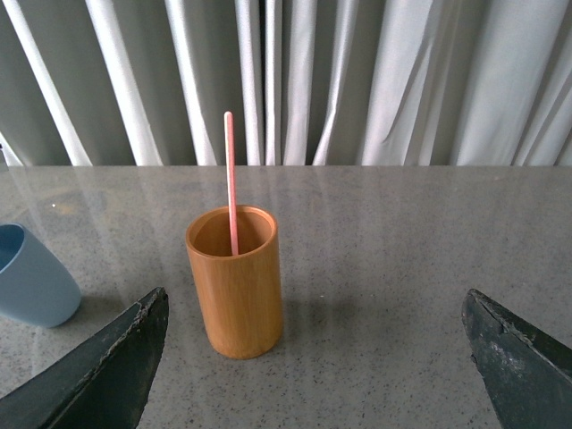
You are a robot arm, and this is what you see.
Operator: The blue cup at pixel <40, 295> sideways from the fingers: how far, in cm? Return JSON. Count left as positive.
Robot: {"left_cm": 26.0}
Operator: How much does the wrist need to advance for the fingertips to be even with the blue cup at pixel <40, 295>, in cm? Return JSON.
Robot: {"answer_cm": 19.7}
